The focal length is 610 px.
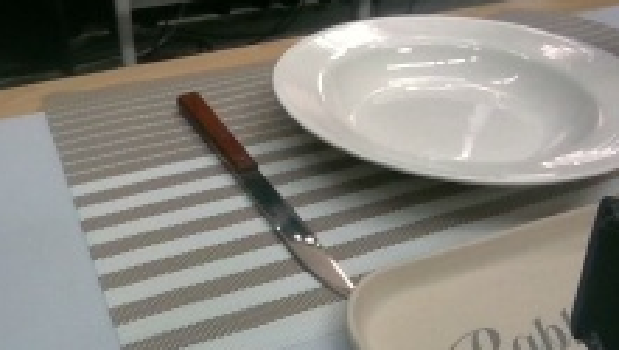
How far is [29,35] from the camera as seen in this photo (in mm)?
1627

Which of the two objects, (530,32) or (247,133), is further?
(530,32)

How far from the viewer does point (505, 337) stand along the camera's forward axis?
0.823 ft

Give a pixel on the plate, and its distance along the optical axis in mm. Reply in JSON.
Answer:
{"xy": [466, 96], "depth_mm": 415}

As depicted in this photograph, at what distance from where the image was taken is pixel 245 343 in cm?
24.3

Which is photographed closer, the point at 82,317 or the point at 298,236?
the point at 82,317

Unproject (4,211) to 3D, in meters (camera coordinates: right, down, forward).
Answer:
(-0.163, 0.019, 0.305)

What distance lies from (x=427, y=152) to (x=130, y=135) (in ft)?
0.590

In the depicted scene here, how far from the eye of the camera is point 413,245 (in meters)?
0.300

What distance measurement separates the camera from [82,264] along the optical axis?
275 millimetres

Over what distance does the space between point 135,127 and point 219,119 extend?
0.055 meters

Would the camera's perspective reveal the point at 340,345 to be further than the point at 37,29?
No

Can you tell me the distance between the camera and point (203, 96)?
0.421m

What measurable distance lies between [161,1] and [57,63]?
34.7cm

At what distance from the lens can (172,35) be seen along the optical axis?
2141 mm

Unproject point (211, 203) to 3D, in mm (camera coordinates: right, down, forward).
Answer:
(-52, 15, 318)

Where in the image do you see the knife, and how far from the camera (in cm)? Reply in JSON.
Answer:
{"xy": [256, 186], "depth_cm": 32.6}

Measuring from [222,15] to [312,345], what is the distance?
2.199m

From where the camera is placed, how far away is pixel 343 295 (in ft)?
0.881
